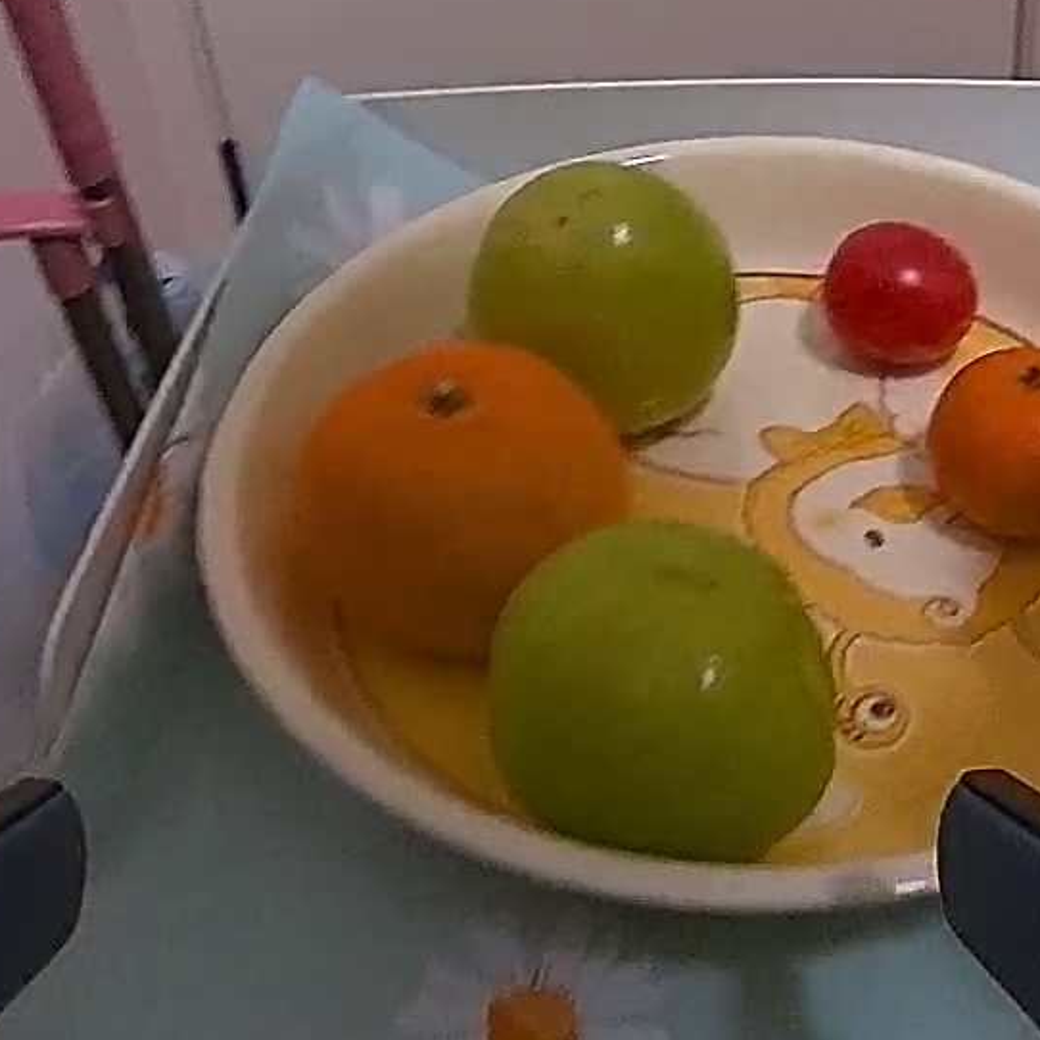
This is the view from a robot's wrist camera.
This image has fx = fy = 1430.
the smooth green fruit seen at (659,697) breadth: 2 inches
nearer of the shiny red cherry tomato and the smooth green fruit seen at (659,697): The smooth green fruit
